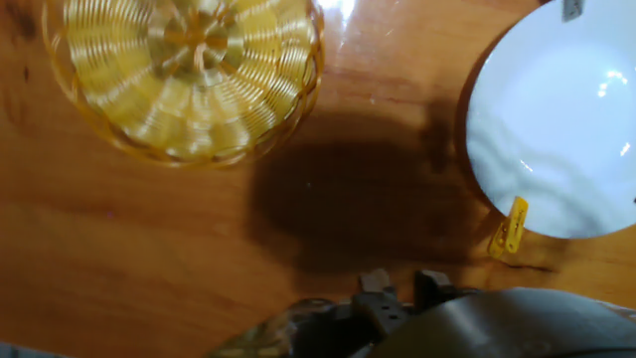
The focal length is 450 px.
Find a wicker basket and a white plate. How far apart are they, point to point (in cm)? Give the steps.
Wicker basket: pixel (189, 74), depth ≈ 38.3 cm
White plate: pixel (551, 124), depth ≈ 39.9 cm
Difference across the image ≈ 31.7 cm
Depth difference = 39.9 − 38.3 = 1.6 cm
Distance = √(difference across the image² + depth difference²) = √(31.7² + 1.6²) = 31.7 cm
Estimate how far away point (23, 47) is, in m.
0.387
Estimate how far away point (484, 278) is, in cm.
44.9
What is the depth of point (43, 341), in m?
0.471
